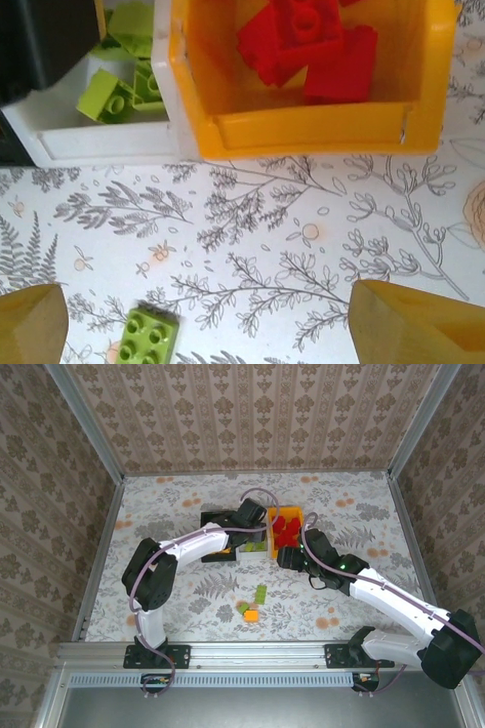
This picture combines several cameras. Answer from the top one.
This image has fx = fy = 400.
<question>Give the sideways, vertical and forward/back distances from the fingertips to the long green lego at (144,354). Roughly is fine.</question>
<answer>4 centimeters to the left / 14 centimeters down / 9 centimeters forward</answer>
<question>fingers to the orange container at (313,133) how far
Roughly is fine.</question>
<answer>13 centimeters</answer>
